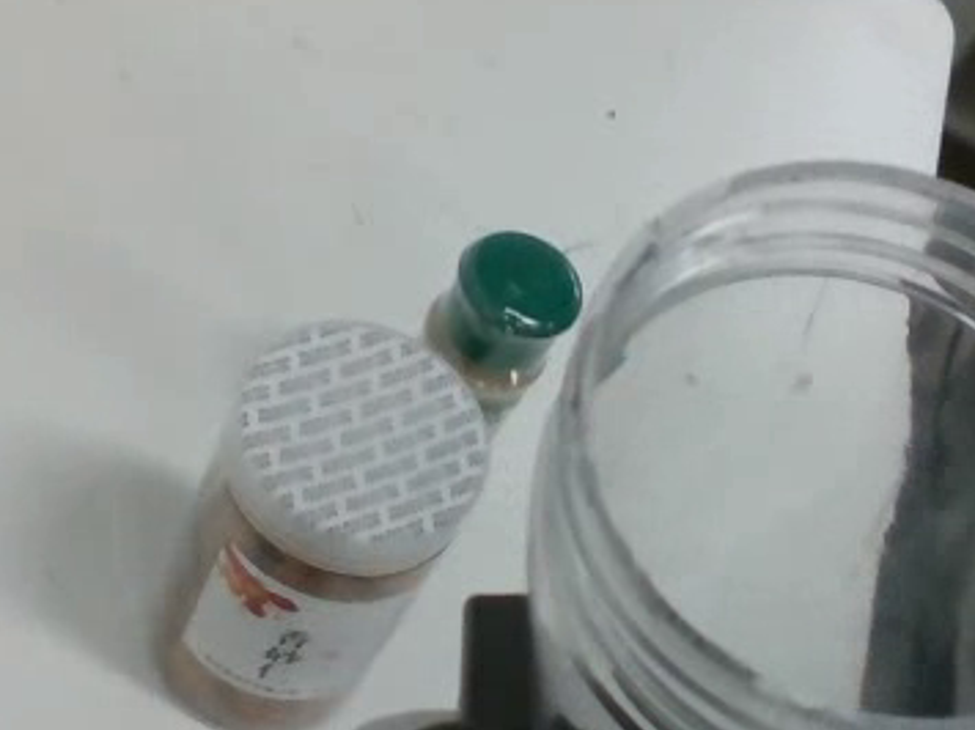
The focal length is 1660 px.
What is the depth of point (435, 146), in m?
0.622
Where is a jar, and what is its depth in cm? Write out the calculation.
Position in the image: (350, 467)
Opposite edges: (207, 492), (426, 571)
Span in pixels = √((426 - 207)² + (571 - 492)²) = 233 px
True span ≈ 5.7 cm
Depth = focal length · true span / span in pixels = 1660 · 5.7 / 233 = 40.6 cm
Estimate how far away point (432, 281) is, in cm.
58.7
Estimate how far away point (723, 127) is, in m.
0.685
